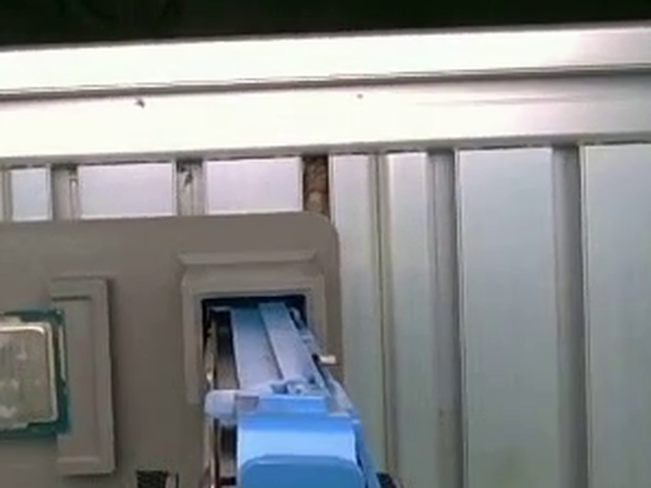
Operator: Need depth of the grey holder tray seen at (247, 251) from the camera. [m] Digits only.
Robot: 0.268
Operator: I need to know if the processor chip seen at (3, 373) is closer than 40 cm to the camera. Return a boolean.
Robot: True
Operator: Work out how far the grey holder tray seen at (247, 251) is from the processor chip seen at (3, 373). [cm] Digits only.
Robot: 8.2
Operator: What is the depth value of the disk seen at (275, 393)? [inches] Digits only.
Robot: 6.0
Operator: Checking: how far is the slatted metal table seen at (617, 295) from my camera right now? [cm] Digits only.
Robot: 29.2
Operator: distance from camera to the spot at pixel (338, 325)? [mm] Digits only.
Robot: 279
